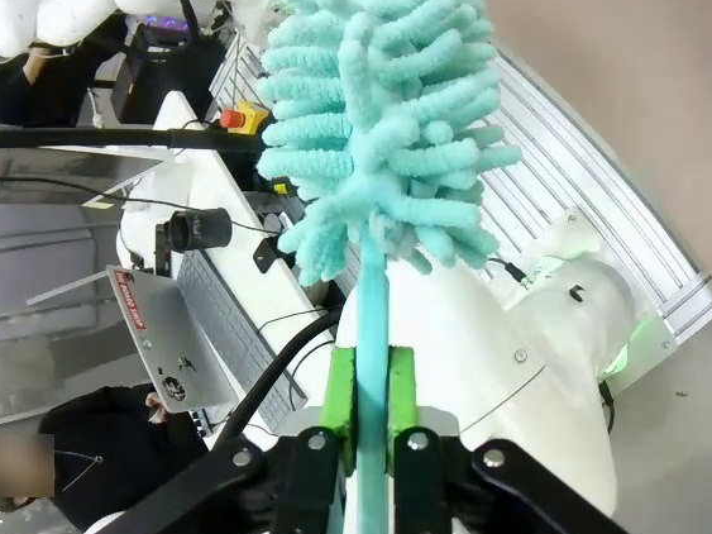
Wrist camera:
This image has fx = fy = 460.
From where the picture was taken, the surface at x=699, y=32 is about 31 centimeters away.
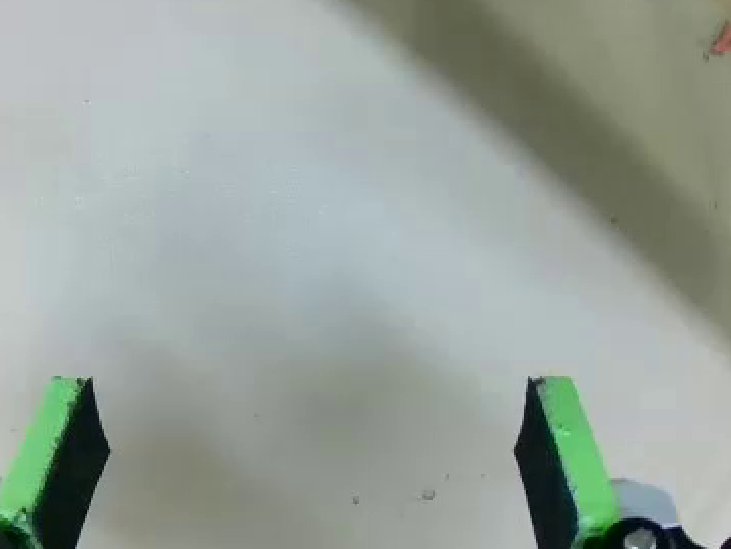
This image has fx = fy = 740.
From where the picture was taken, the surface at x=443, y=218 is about 25 centimeters away.
